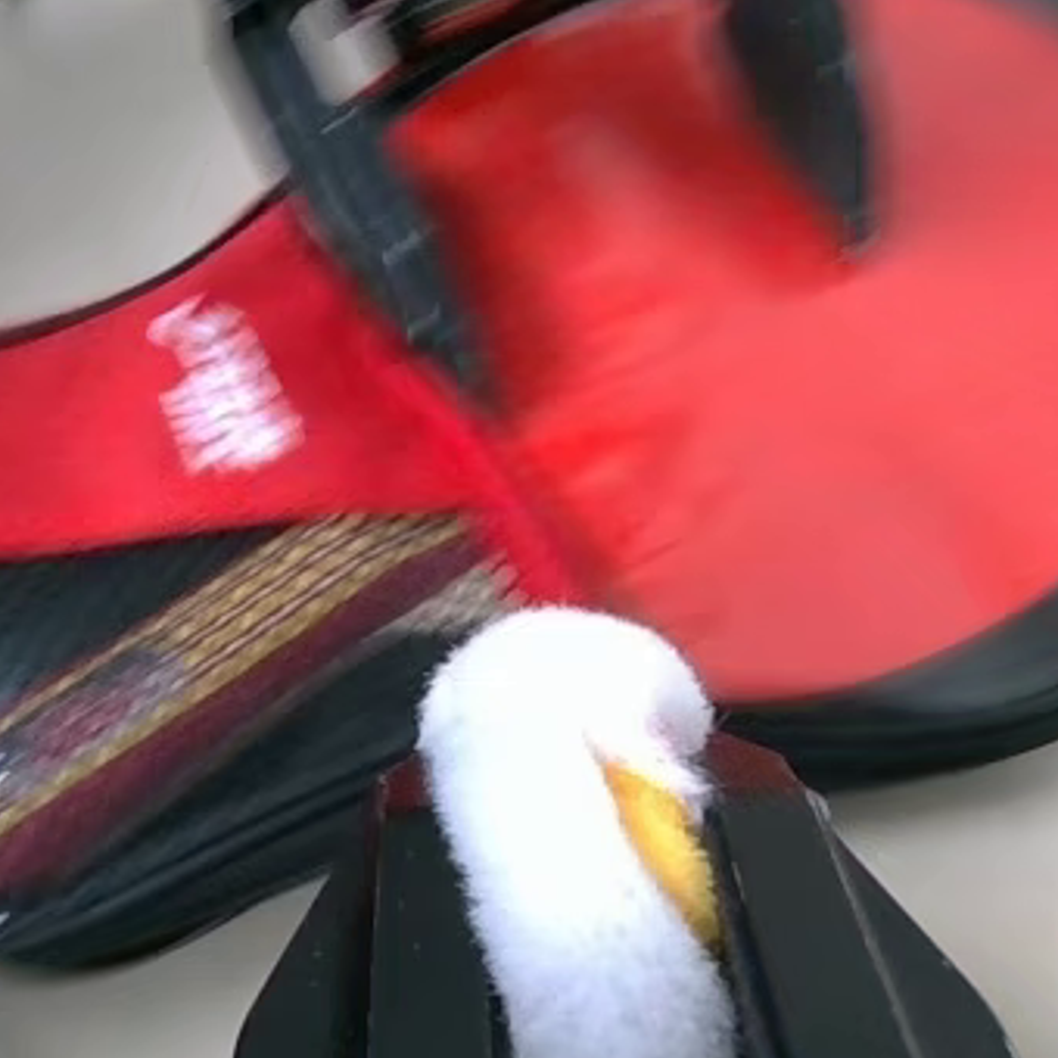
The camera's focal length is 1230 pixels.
Prompt: For the small white plush charm to end up at the white logo, does it shift right or left?
Response: left

Prompt: Imagine the robot picked up the white logo and placed it at the small white plush charm. Would it have moved the object closer to the camera or farther from the camera?
Response: closer

Prompt: To reach the white logo, which vertical direction in the picture must the small white plush charm travel?
Response: up

